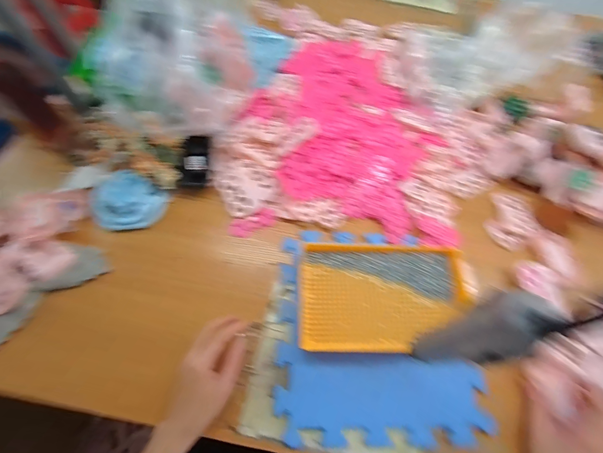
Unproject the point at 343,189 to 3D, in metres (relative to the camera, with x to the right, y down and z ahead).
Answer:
(0.075, -0.066, 0.486)

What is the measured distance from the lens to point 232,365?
34.0cm

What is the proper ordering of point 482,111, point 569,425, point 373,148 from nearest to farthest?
point 569,425 < point 373,148 < point 482,111

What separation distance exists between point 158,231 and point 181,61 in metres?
0.263

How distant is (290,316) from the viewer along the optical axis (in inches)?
15.63

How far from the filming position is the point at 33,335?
37.0 cm

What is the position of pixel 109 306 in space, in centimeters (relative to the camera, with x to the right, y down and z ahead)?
(-27.8, 11.6, 39.4)

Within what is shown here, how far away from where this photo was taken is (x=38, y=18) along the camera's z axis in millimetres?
1015

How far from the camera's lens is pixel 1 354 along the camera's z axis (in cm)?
35.5

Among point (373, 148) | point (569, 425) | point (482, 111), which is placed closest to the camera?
point (569, 425)

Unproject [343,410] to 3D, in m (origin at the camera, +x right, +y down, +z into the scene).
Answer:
(0.055, 0.239, 0.354)

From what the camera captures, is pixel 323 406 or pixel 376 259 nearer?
pixel 323 406

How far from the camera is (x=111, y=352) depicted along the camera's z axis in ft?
1.223

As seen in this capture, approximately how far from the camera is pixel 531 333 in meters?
0.162

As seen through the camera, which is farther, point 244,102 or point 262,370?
point 244,102

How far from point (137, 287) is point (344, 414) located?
341 mm

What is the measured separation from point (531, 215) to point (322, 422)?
0.497 metres

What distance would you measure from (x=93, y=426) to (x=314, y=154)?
1.068 metres

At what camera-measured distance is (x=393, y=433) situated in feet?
1.138

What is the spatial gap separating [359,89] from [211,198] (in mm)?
390

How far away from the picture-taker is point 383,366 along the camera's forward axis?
373mm

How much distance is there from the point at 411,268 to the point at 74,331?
0.496 meters

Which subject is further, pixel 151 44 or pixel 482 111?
pixel 482 111
